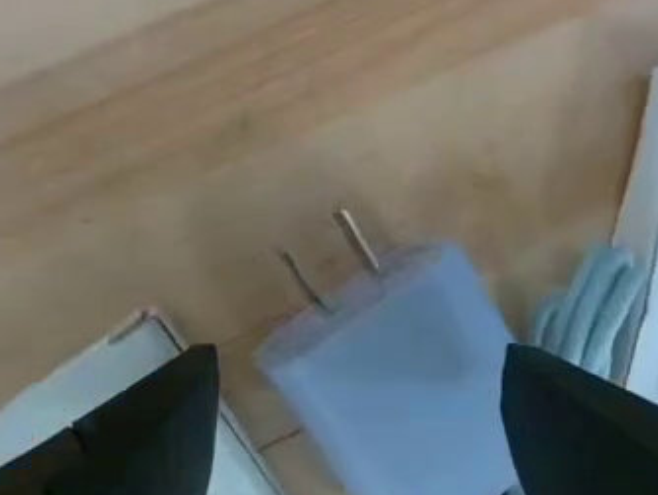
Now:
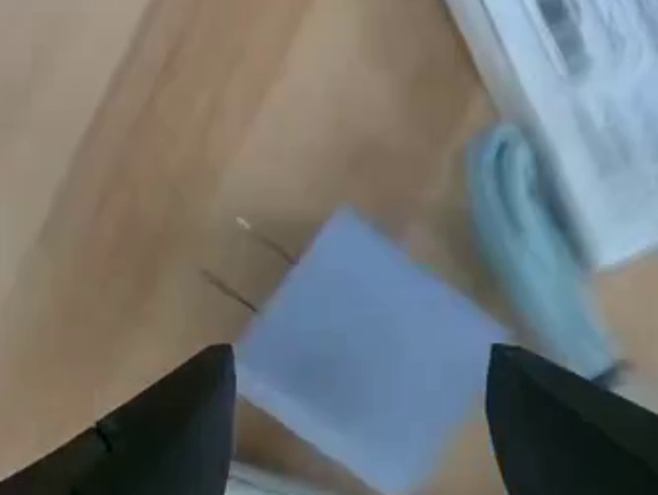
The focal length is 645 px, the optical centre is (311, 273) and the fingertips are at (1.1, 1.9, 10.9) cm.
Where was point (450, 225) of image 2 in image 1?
[511, 300]
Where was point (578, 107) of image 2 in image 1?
out of view
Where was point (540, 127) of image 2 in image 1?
[653, 275]
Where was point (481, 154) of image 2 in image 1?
[602, 262]
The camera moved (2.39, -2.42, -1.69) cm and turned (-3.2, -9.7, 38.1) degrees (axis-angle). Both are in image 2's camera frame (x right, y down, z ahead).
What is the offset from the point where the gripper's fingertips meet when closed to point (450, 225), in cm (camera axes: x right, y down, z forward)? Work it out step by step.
Same point in image 1: (511, 300)
Lens distortion: small
Corrected for the turn = (511, 300) rotated by (3.2, 9.7, -38.1) degrees = (591, 92)
Shift in x = 591 − 450 = 141 px
Pixels from centre = 591 − 311 = 280 px
Depth = (focal length × move right − pixels from centre × move ahead) ÷ shift = (645 × 2.39 − 280 × (-1.69)) ÷ 141 = (1541.55 − (-473.2)) ÷ 141 = 2014.75 ÷ 141 = 14.3 cm
Right of the camera = (x − centre x) × depth ÷ focal length = (450 − 311) × 14.3 ÷ 645 = 3.1 cm
Down from the camera = (y − centre y) × depth ÷ focal length = (225 − 273) × 14.3 ÷ 645 = -1.1 cm
Offset = (right, down, depth) − fingertips = (3.1, -1.1, 14.3) − (1.1, 1.9, 10.9) = (2.0, -3.0, 3.4) cm
Between the fingers? no
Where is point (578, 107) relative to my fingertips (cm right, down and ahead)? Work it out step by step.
Same point in image 1: out of view, so can't triangulate
Depth by eye ≈ 13.2 cm
Right of the camera = (x − centre x) × depth ÷ focal length = (578 − 311) × 13.2 ÷ 645 = 5.5 cm
Down from the camera = (y − centre y) × depth ÷ focal length = (107 − 273) × 13.2 ÷ 645 = -3.4 cm
Offset = (right, down, depth) − fingertips = (5.5, -3.4, 13.2) − (1.1, 1.9, 10.9) = (4.4, -5.3, 2.3) cm
Between the fingers? no
